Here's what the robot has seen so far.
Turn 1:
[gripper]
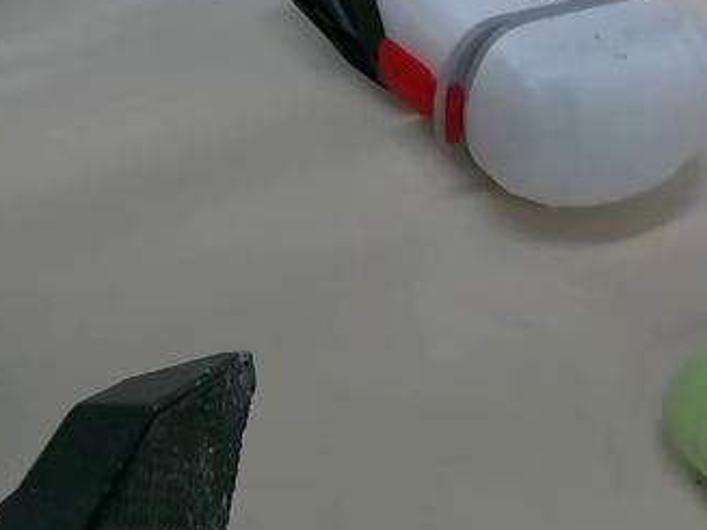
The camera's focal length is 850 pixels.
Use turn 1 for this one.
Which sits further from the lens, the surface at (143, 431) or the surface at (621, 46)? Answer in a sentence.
Between the surface at (621, 46) and the surface at (143, 431), the greater distance from the camera belongs to the surface at (621, 46).

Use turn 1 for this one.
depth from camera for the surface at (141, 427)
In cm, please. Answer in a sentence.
The camera's distance to the surface at (141, 427) comes out to 7.3 cm.

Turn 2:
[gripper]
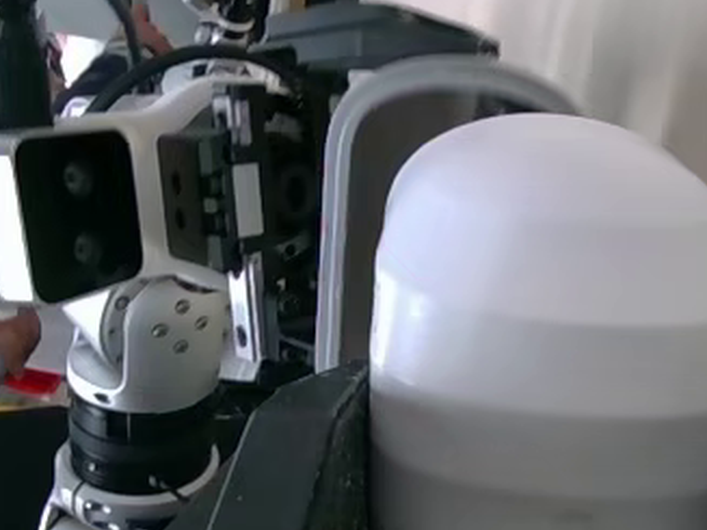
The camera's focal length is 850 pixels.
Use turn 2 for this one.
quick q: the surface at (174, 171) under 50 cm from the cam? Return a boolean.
True

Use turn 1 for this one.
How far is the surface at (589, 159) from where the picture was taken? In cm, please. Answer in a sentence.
The z-distance from the camera to the surface at (589, 159) is 19.5 cm.

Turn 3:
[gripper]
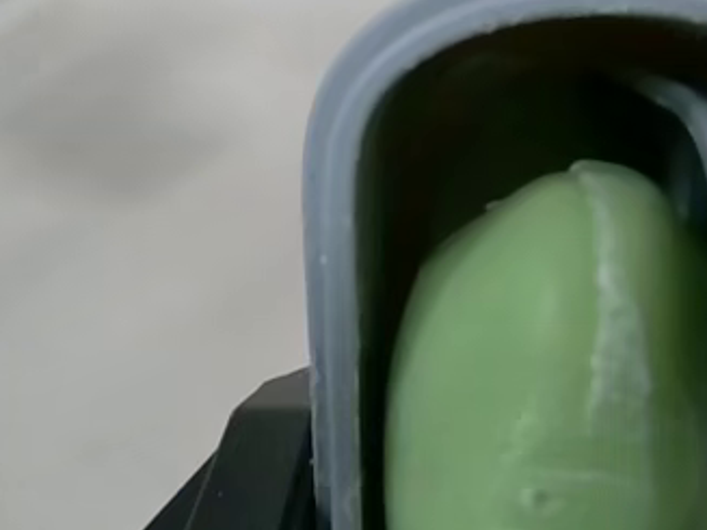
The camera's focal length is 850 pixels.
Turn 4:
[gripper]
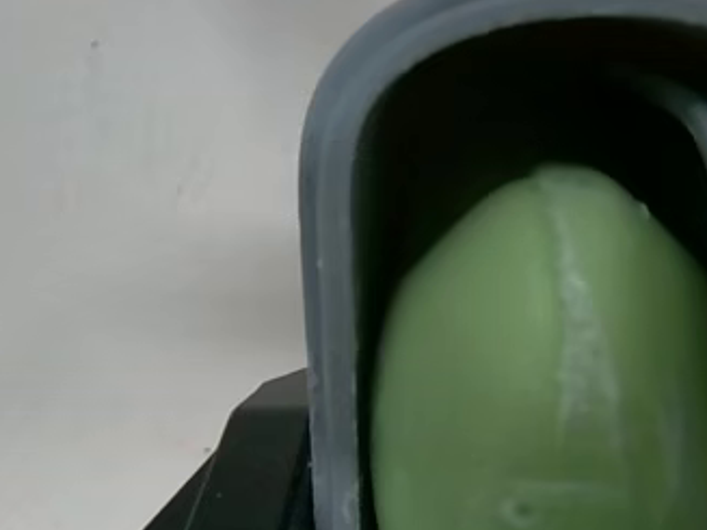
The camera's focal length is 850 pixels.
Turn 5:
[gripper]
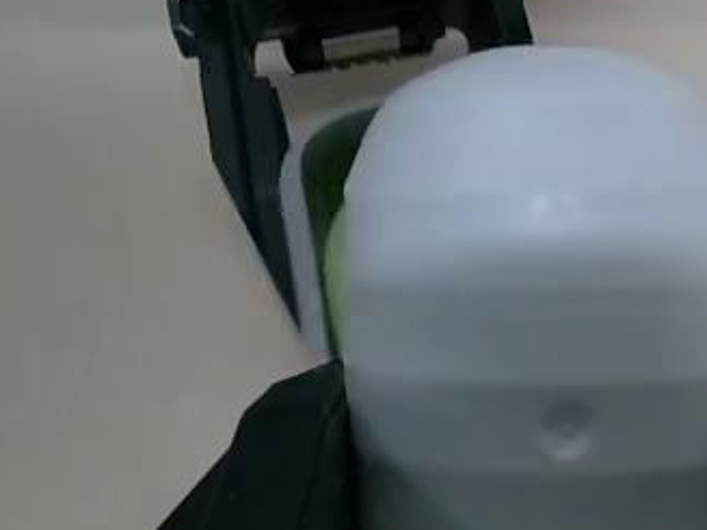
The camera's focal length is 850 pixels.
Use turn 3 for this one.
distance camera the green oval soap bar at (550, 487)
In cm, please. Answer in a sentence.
The z-distance from the camera to the green oval soap bar at (550, 487) is 5.3 cm.

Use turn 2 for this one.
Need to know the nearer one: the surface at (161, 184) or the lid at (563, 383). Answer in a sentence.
Of the lid at (563, 383) and the surface at (161, 184), the one nearer the lens is the lid at (563, 383).

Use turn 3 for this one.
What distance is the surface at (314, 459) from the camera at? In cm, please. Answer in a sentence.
The camera is separated from the surface at (314, 459) by 6.3 cm.

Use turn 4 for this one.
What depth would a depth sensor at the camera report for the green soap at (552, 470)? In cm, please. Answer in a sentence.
Seen from the camera, the green soap at (552, 470) lies at a depth of 5.3 cm.

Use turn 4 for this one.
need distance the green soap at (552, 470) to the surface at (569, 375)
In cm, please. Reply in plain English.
Straight-line distance, the green soap at (552, 470) to the surface at (569, 375): 0.6 cm.

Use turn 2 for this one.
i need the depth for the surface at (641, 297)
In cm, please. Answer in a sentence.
The surface at (641, 297) appears at a camera distance of 7.6 cm.

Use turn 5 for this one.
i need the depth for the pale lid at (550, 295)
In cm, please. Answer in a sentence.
The estimated depth of the pale lid at (550, 295) from the camera is 7.2 cm.

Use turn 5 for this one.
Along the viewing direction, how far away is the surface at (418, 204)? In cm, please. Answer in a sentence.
The surface at (418, 204) has a depth from the camera of 7.8 cm.

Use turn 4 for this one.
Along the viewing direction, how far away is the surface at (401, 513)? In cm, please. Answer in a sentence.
The surface at (401, 513) is at a depth of 6.0 cm.

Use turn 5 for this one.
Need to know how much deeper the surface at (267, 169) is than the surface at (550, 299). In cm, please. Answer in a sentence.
The depth of the surface at (267, 169) minus the depth of the surface at (550, 299) comes out to 10.8 cm.

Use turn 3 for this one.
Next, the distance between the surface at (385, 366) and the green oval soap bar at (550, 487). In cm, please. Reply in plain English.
Straight-line distance, the surface at (385, 366) to the green oval soap bar at (550, 487): 1.8 cm.

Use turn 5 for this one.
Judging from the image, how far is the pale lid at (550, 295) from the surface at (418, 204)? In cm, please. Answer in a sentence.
From the pale lid at (550, 295) to the surface at (418, 204) it is 1.5 cm.

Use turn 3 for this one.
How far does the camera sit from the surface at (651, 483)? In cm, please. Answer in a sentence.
The z-distance from the camera to the surface at (651, 483) is 5.2 cm.

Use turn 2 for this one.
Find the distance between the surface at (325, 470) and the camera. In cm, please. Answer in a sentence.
Measured from the camera, the surface at (325, 470) is 7.1 cm away.

